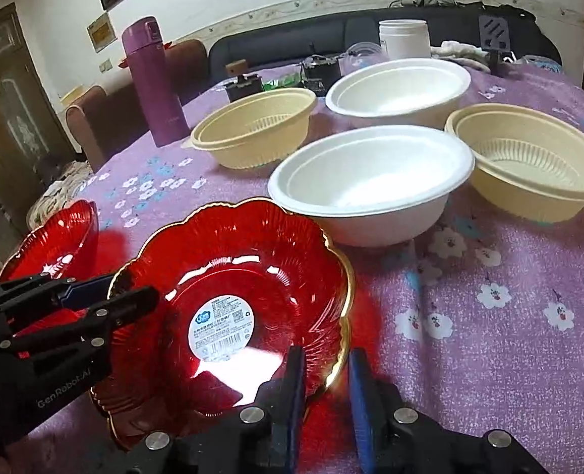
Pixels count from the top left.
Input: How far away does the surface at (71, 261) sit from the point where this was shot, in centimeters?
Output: That's 21.6 centimeters.
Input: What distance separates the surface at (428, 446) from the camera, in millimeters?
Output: It's about 57 millimeters away.
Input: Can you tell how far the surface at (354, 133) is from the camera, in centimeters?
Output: Close to 23.5 centimeters.
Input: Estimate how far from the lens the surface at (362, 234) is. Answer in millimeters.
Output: Estimated at 164 millimeters.
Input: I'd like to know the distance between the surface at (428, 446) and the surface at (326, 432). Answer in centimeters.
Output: 7.7 centimeters
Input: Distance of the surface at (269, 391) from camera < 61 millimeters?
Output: No.
